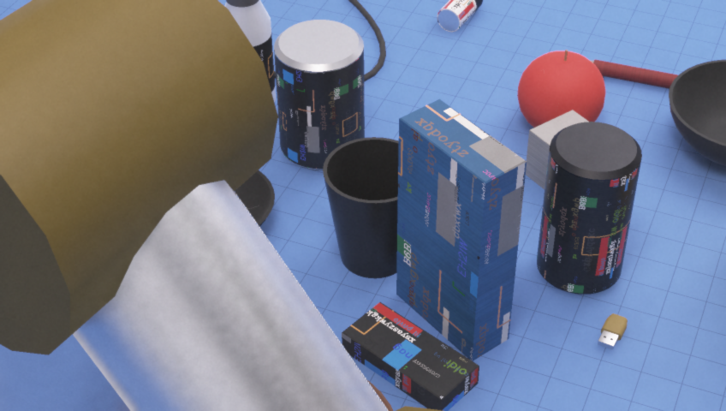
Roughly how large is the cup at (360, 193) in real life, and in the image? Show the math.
Actual size ≈ 10.6 cm
Opposite edges: (359, 275), (361, 139)
Apparent size = √((361 − 359)² + (275 − 139)²) = 136 px
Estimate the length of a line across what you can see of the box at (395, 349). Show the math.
Actual size ≈ 9.7 cm
Opposite edges: (354, 323), (465, 394)
Apparent size = √((465 − 354)² + (394 − 323)²) = 132 px
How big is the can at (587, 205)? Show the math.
Actual size ≈ 13.2 cm
Opposite edges: (575, 293), (599, 123)
Apparent size = √((599 − 575)² + (293 − 123)²) = 172 px
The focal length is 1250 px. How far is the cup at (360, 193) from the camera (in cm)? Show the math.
Depth = focal length × actual size / apparent size = 1250 × 10.6 / 136 = 97.4 cm
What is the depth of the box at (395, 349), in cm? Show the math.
Depth = focal length × actual size / apparent size = 1250 × 9.7 / 132 = 91.9 cm
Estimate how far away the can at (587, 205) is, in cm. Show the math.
Depth = focal length × actual size / apparent size = 1250 × 13.2 / 172 = 95.9 cm
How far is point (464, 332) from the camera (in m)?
0.90
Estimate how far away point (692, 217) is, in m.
1.03
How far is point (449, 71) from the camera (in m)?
1.19
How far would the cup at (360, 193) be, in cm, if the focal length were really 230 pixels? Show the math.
Depth = focal length × actual size / apparent size = 230 × 10.6 / 136 = 17.9 cm
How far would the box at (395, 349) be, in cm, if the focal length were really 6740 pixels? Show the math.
Depth = focal length × actual size / apparent size = 6740 × 9.7 / 132 = 495.3 cm
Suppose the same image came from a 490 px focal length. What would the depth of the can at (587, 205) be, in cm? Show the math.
Depth = focal length × actual size / apparent size = 490 × 13.2 / 172 = 37.6 cm
